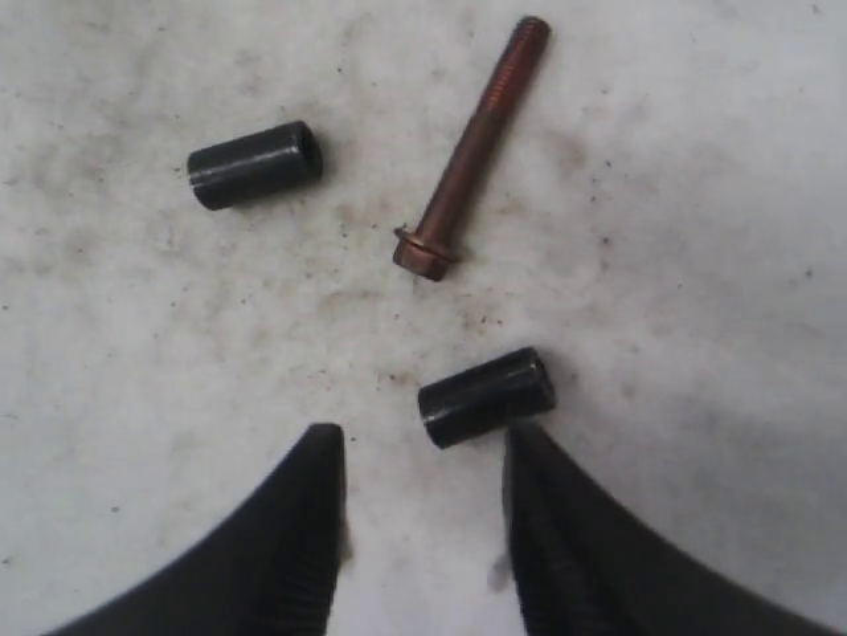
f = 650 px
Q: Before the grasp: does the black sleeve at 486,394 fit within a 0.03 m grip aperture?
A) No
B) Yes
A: B)
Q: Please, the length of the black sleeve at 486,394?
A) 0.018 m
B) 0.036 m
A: B)
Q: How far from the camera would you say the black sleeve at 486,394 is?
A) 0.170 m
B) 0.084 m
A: A)
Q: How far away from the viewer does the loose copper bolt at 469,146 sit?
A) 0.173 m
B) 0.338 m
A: A)
